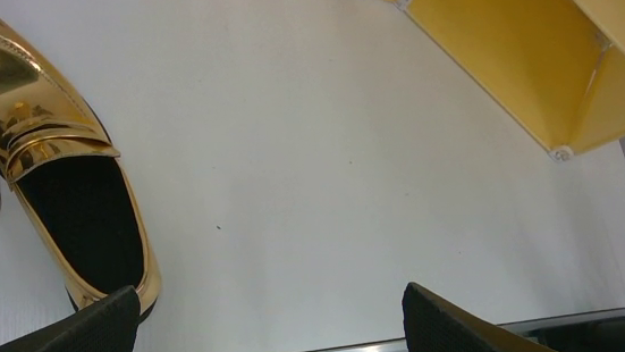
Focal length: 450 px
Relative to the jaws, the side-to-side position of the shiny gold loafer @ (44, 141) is 0.164 m left.
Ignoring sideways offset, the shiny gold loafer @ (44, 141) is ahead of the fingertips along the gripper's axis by 0.178 m.
